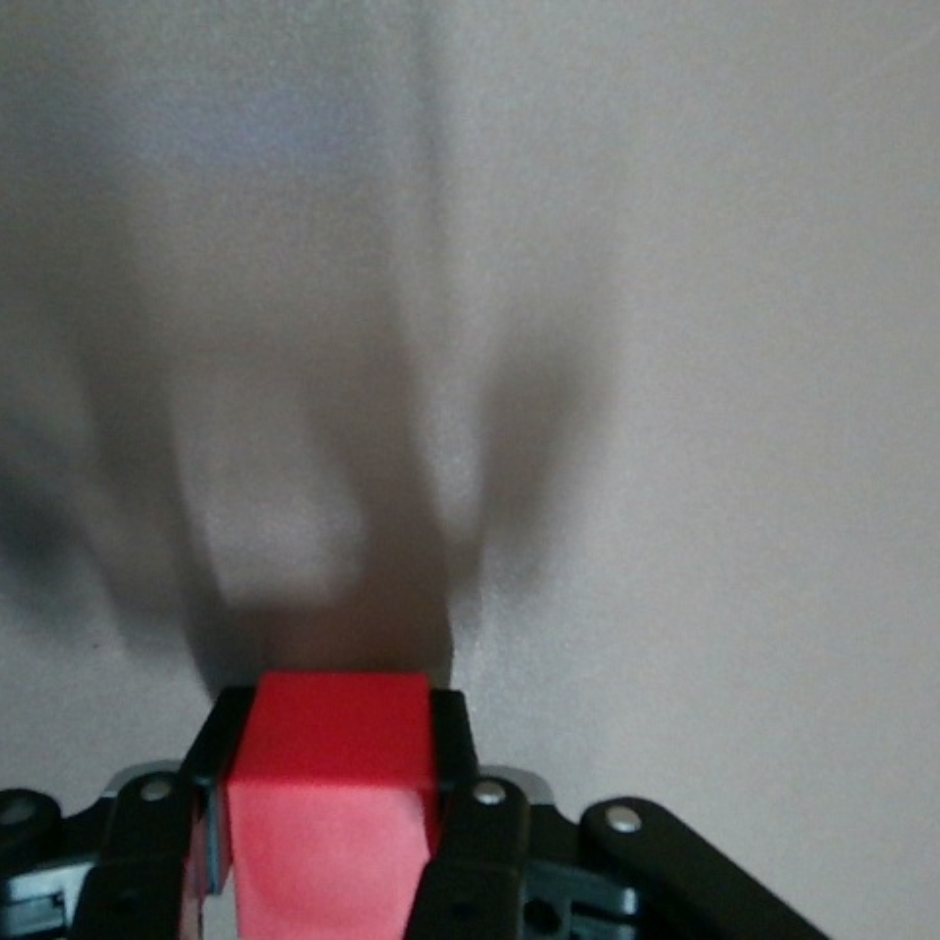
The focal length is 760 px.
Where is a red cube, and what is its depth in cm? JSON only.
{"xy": [333, 794], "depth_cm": 12.1}
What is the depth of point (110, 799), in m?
0.12
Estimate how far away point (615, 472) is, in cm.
14.0
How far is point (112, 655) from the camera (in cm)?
14.8
